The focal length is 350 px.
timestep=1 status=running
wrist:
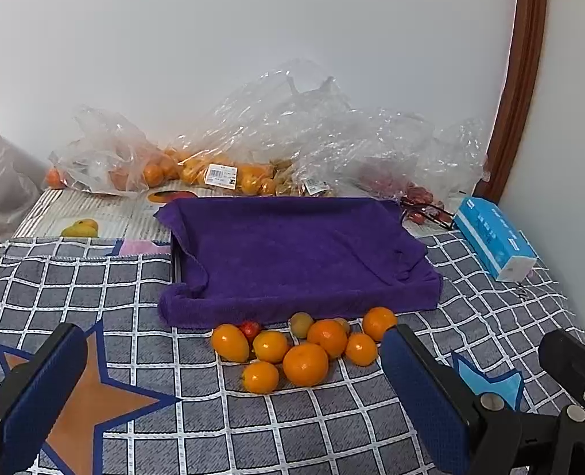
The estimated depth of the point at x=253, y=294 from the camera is 40 cm.
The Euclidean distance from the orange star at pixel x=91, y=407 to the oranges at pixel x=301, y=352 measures 20 cm.
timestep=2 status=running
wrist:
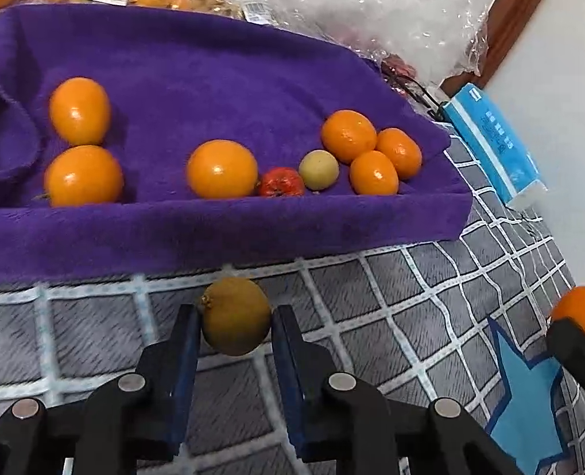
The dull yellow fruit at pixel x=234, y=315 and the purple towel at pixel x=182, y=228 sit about 4 cm from each other.
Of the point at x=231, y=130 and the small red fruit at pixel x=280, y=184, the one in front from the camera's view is the small red fruit at pixel x=280, y=184.
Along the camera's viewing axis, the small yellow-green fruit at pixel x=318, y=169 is 20 cm out.
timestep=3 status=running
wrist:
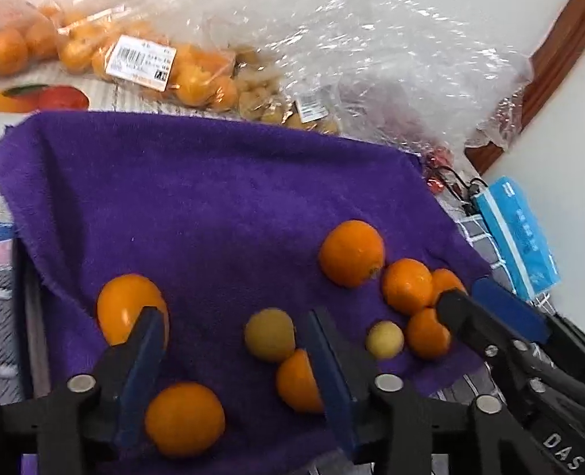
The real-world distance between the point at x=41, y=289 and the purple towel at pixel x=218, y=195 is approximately 13 cm.
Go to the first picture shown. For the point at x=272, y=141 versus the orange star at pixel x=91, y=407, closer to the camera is the orange star at pixel x=91, y=407.
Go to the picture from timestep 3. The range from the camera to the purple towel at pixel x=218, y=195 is 23 cm.
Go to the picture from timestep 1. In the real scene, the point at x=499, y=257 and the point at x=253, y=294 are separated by 38 cm, point to point.
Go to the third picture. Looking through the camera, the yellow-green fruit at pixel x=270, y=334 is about 17 cm away.
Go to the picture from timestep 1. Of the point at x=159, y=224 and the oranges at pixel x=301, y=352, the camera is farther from the point at x=159, y=224.
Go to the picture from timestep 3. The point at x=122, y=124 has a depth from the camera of 19 cm.
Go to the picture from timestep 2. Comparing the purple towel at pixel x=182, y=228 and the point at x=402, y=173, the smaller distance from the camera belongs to the purple towel at pixel x=182, y=228.
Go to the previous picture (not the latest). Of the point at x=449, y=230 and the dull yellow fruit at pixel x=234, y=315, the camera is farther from the point at x=449, y=230.
